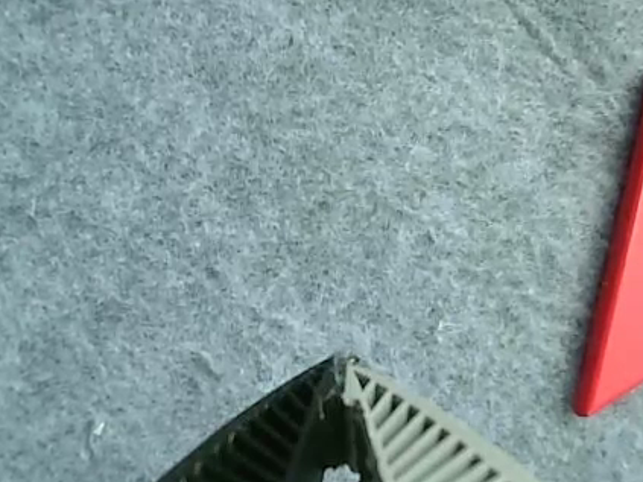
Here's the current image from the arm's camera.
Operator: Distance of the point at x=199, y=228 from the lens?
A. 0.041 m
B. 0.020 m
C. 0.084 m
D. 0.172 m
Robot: D
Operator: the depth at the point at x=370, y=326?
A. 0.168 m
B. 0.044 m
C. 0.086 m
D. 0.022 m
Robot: A
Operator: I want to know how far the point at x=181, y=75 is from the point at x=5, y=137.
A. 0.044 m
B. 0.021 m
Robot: A
